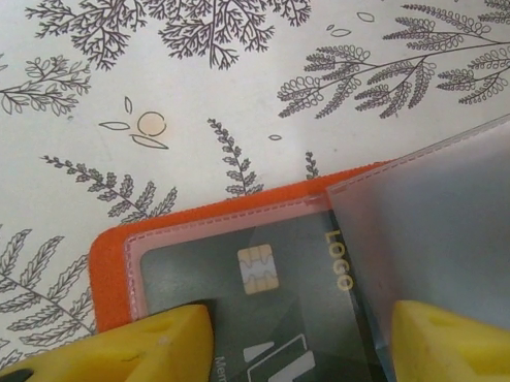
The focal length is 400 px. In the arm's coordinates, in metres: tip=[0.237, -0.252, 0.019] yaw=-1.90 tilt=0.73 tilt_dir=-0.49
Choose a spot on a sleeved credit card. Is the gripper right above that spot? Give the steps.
Sleeved credit card: pixel (268, 289)
Going straight down, the gripper lands at: (297, 322)
Offset right in the picture ≈ -0.007 m
Offset up in the picture ≈ 0.007 m
Picture right, in the arm's axes = (cos(yaw), sin(yaw)) = (cos(-1.90), sin(-1.90)) = (-0.323, -0.946)
Picture up, in the arm's axes = (-sin(yaw), cos(yaw)) = (0.946, -0.323)
Move = offset right × picture right + offset up × picture up = -0.007 × (-0.323, -0.946) + 0.007 × (0.946, -0.323) = (0.009, 0.004) m
Target = tip + move = (0.237, -0.252) + (0.009, 0.004) = (0.246, -0.248) m
Distance to move = √(0.009² + 0.004²) = 0.010 m
Lined up (within 0.02 m)? 0.010 < 0.02, so yes
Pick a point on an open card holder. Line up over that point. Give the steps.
Open card holder: pixel (108, 274)
Going straight down, the gripper lands at: (297, 322)
Offset right in the picture ≈ -0.046 m
Offset up in the picture ≈ 0.012 m
Picture right, in the arm's axes = (cos(yaw), sin(yaw)) = (cos(-1.90), sin(-1.90)) = (-0.323, -0.946)
Picture up, in the arm's axes = (-sin(yaw), cos(yaw)) = (0.946, -0.323)
Move = offset right × picture right + offset up × picture up = -0.046 × (-0.323, -0.946) + 0.012 × (0.946, -0.323) = (0.026, 0.040) m
Target = tip + move = (0.237, -0.252) + (0.026, 0.040) = (0.263, -0.212) m
Distance to move = √(0.026² + 0.040²) = 0.048 m
Already lined up (within 0.02 m)? 0.048 ≥ 0.02, so no
